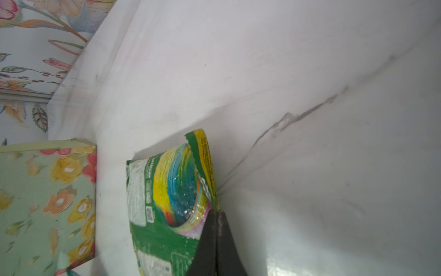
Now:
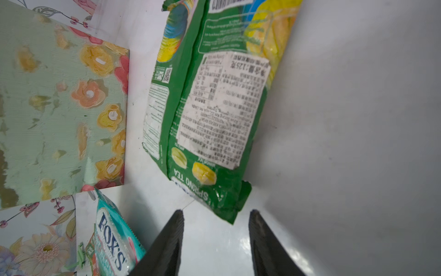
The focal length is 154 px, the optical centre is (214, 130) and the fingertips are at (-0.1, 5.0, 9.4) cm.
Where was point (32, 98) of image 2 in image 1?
[7, 228]
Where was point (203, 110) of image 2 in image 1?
out of view
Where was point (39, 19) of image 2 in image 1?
[12, 157]
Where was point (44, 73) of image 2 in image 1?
[18, 204]
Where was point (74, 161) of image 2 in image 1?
[47, 259]
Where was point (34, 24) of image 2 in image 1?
[8, 165]
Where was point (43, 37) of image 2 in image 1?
[16, 173]
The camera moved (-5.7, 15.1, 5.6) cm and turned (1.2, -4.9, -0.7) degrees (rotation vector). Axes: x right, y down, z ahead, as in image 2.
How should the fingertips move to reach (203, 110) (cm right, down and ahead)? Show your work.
Same point in image 1: out of view, so can't triangulate
Depth ≈ 9.8 cm
Right of the camera = (x - centre x) × depth / focal length = (203 - 214) × 9.8 / 154 = -0.7 cm
Down from the camera = (y - centre y) × depth / focal length = (110 - 130) × 9.8 / 154 = -1.3 cm
Offset = (right, down, depth) - fingertips = (-0.7, -1.3, 9.8) - (-0.1, 5.0, 9.4) = (-0.6, -6.3, 0.4) cm
Is that point where the fingertips would close? no
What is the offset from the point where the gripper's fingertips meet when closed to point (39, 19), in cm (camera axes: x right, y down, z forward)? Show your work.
Same point in image 1: (12, 157)
Lens distortion: small
With the camera's turn undone = (12, 157) rotated by (-1.2, 4.9, 0.7) degrees = (43, 155)
Parallax in y = 155 - 19 = 136 px
Pixels from centre = 155 - 130 = 25 px
Depth = (focal length × move down - pixels from centre × move ahead) / parallax = (154 × 15.1 - 25 × 5.6) / 136 = (2325.4 - 140) / 136 = 2185.4 / 136 = 16.1 cm
Right of the camera ≈ -18.4 cm
Down from the camera ≈ -10.9 cm
Offset = (right, down, depth) - fingertips = (-18.4, -10.9, 16.1) - (-0.1, 5.0, 9.4) = (-18.3, -15.9, 6.7) cm
Is that point where the fingertips would close? no
